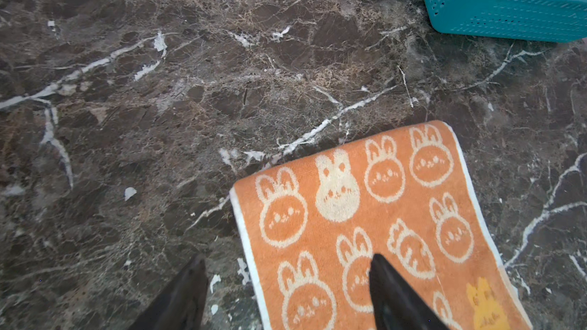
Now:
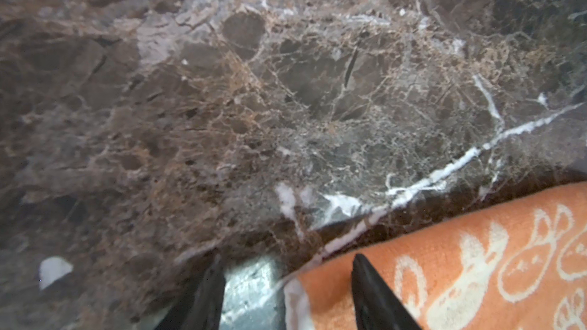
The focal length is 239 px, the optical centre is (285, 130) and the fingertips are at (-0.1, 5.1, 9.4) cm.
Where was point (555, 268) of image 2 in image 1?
[413, 178]
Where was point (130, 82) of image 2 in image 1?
[155, 118]
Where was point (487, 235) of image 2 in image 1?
[332, 153]
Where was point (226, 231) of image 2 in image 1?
[198, 172]
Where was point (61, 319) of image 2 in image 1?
[132, 214]
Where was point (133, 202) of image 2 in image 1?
[158, 163]
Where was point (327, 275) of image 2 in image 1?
[244, 183]
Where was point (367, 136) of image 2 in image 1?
[260, 122]
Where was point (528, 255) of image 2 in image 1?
[381, 169]
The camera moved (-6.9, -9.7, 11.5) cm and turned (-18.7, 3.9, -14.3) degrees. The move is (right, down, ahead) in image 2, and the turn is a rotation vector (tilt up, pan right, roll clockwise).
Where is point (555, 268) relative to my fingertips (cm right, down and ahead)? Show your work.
Match in image 1: (413, 178)
Lens distortion: small
Without the rotation = (413, 178) rotated by (18.7, -3.9, 14.3) degrees = (384, 126)
Shift in x = 384 − 555 = -171 px
Pixels from centre = 384 − 285 = 99 px
Depth = (focal length × move right − pixels from centre × move ahead) / shift = (239 × (-6.9) − 99 × 11.5) / (-171) = (-1649.1 − 1138.5) / (-171) = -2787.6 / (-171) = 16.3 cm
Right of the camera ≈ 18.5 cm
Down from the camera ≈ 8.8 cm
Offset = (right, down, depth) − fingertips = (18.5, 8.8, 16.3) − (-0.1, 5.1, 9.4) = (18.6, 3.7, 6.9) cm
If I closed now, would that point be between the fingertips? no
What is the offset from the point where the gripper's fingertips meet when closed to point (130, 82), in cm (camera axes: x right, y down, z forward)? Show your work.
Match in image 1: (155, 118)
Lens distortion: small
Without the rotation = (155, 118) rotated by (18.7, -3.9, 14.3) degrees = (137, -6)
Shift in y = -6 − 82 = -88 px
Pixels from centre = -6 − 130 = -136 px
Depth = (focal length × move down − pixels from centre × move ahead) / shift = (239 × (-9.7) − (-136) × 11.5) / (-88) = (-2318.3 − (-1564)) / (-88) = -754.3 / (-88) = 8.6 cm
Right of the camera = (x − centre x) × depth / focal length = (130 − 285) × 8.6 / 239 = -5.6 cm
Down from the camera = (y − centre y) × depth / focal length = (82 − 130) × 8.6 / 239 = -1.7 cm
Offset = (right, down, depth) − fingertips = (-5.6, -1.7, 8.6) − (-0.1, 5.1, 9.4) = (-5.5, -6.8, -0.8) cm
If I closed now, would that point be between the fingertips? no
